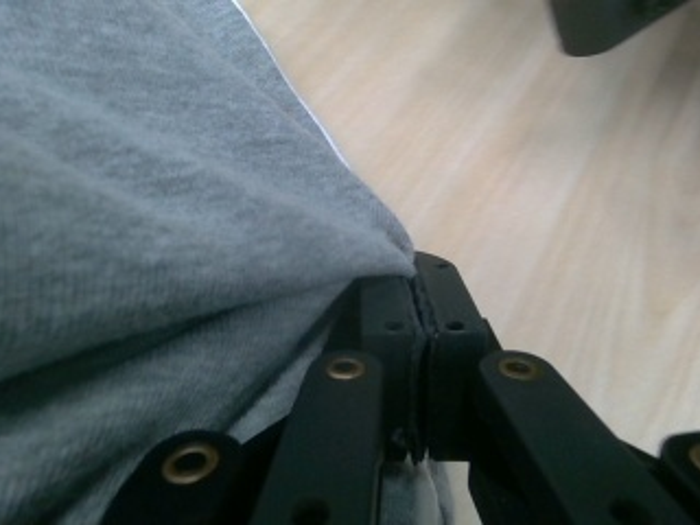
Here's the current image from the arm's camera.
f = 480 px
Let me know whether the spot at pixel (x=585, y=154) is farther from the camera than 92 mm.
yes
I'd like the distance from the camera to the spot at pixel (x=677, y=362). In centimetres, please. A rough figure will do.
13
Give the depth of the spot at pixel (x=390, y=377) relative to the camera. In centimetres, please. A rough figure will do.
8
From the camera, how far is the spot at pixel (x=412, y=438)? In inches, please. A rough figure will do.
3
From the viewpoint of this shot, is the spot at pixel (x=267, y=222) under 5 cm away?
no
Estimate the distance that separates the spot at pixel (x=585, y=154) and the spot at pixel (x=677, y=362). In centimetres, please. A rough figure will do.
7
